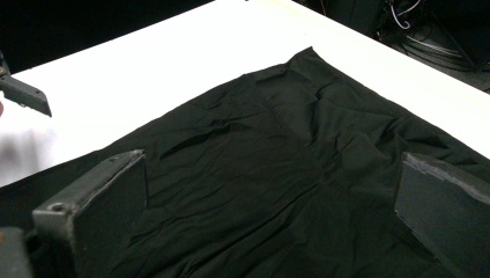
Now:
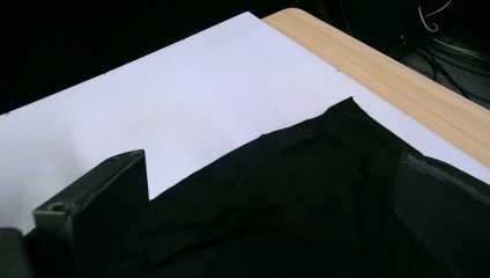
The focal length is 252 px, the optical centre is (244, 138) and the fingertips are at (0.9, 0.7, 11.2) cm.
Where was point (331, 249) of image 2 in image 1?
[291, 139]
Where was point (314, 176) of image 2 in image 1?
[281, 98]
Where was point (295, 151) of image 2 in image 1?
[267, 82]
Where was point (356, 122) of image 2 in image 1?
[314, 63]
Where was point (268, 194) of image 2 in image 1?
[246, 108]
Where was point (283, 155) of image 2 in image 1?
[258, 86]
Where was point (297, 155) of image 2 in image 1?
[269, 85]
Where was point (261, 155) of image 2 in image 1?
[242, 85]
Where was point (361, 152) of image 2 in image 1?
[317, 84]
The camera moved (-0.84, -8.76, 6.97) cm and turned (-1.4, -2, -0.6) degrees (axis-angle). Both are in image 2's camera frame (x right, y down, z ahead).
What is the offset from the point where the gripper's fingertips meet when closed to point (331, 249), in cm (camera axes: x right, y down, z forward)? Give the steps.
Same point in image 1: (291, 139)
Lens distortion: small
Corrected for the turn = (291, 139) rotated by (1.4, 2, 0.6) degrees = (300, 133)
Shift in y = 133 - 249 = -116 px
Pixels from centre = 133 - 138 = -5 px
Depth = (focal length × move down - pixels from centre × move ahead) / shift = (252 × (-8.76) - (-5) × 6.97) / (-116) = (-2207.52 - (-34.85)) / (-116) = -2172.67 / (-116) = 18.7 cm
Right of the camera = (x - centre x) × depth / focal length = (331 - 244) × 18.7 / 252 = 6.5 cm
Down from the camera = (y - centre y) × depth / focal length = (249 - 138) × 18.7 / 252 = 8.2 cm
From the fingertips = (right, down, depth) - fingertips = (6.5, 8.2, 18.7) - (0.9, 0.7, 11.2) = (5.6, 7.5, 7.5) cm
Between the fingers? no
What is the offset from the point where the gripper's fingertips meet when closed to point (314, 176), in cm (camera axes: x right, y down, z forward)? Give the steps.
Same point in image 1: (281, 98)
Lens distortion: small
Corrected for the turn = (281, 98) rotated by (1.4, 2, 0.6) degrees = (291, 92)
Shift in y = 92 - 176 = -84 px
Pixels from centre = 92 - 138 = -46 px
Depth = (focal length × move down - pixels from centre × move ahead) / shift = (252 × (-8.76) - (-46) × 6.97) / (-84) = (-2207.52 - (-320.62)) / (-84) = -1886.9 / (-84) = 22.5 cm
Right of the camera = (x - centre x) × depth / focal length = (314 - 244) × 22.5 / 252 = 6.2 cm
Down from the camera = (y - centre y) × depth / focal length = (176 - 138) × 22.5 / 252 = 3.4 cm
From the fingertips = (right, down, depth) - fingertips = (6.2, 3.4, 22.5) - (0.9, 0.7, 11.2) = (5.3, 2.7, 11.3) cm
Between the fingers? no
